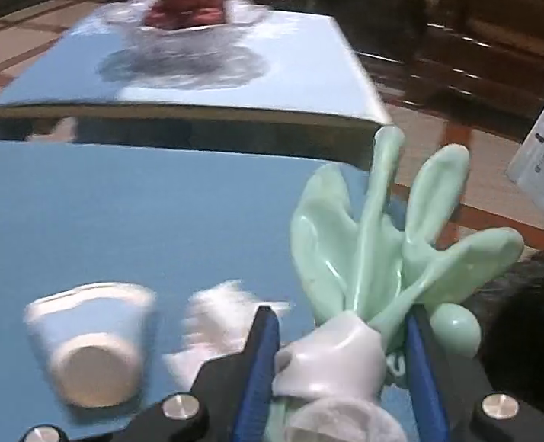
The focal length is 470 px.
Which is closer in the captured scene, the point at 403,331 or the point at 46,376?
the point at 403,331

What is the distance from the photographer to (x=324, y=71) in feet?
2.35

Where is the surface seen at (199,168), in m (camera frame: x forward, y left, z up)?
(0.460, 0.073, 0.051)

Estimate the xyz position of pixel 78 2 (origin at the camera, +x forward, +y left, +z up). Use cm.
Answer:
(311.3, 155.1, 163.9)

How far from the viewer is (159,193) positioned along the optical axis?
0.42 meters

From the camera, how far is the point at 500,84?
5.496 ft

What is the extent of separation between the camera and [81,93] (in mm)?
586

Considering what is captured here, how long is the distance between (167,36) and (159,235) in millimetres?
331

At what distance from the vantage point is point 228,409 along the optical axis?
7.8cm

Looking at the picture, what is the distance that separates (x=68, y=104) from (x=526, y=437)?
626mm

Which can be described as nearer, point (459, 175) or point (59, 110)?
point (459, 175)

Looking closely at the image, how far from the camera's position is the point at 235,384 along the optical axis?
3.34 inches

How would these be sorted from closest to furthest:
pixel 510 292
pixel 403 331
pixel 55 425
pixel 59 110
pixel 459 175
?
1. pixel 403 331
2. pixel 459 175
3. pixel 55 425
4. pixel 510 292
5. pixel 59 110

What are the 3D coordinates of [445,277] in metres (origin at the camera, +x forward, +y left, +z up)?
(0.114, -0.044, -0.015)

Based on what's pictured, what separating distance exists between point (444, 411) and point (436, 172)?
0.320 ft

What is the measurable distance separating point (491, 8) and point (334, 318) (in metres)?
2.38

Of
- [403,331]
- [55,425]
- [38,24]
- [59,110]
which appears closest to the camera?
[403,331]

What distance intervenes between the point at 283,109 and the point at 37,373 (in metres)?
0.43

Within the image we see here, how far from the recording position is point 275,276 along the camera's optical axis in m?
0.35

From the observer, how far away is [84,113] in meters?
0.57

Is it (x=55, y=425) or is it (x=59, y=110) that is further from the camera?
(x=59, y=110)

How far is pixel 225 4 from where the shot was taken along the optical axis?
69.2 centimetres

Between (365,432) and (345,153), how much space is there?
553 mm
